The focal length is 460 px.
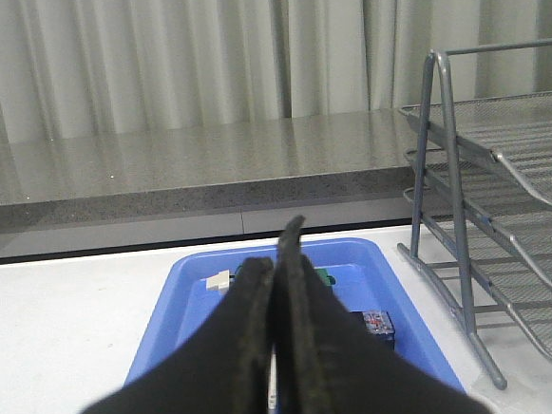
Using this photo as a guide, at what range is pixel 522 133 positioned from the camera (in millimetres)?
588

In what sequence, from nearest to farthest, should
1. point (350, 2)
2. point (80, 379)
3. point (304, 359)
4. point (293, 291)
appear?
point (304, 359)
point (293, 291)
point (80, 379)
point (350, 2)

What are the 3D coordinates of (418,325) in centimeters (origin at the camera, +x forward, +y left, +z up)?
(43.0, -12.8, -10.6)

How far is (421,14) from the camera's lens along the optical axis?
1165 millimetres

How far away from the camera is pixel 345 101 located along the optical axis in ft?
4.030

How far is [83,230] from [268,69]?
27.18 inches

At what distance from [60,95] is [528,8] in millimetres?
1212

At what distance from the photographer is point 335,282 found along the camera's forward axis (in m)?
0.573

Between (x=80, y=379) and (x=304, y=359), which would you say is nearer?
(x=304, y=359)

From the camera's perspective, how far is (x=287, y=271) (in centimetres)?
10.4

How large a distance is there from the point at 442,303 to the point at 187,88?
3.084 feet

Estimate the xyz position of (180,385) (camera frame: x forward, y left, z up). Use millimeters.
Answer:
(68, 14, -25)

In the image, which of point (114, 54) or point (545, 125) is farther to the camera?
point (114, 54)

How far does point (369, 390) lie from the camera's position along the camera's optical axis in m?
0.067

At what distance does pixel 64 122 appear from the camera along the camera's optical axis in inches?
48.18

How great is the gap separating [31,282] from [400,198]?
1.788ft

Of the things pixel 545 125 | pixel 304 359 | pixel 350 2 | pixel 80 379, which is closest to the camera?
pixel 304 359

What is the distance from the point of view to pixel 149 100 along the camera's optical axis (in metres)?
1.249

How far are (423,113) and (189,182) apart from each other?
376mm

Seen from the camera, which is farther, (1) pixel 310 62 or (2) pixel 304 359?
(1) pixel 310 62

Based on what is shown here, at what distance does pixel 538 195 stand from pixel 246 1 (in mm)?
1016

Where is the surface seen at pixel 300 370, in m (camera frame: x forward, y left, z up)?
(0.074, -0.004, -0.025)

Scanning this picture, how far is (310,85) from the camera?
1242mm
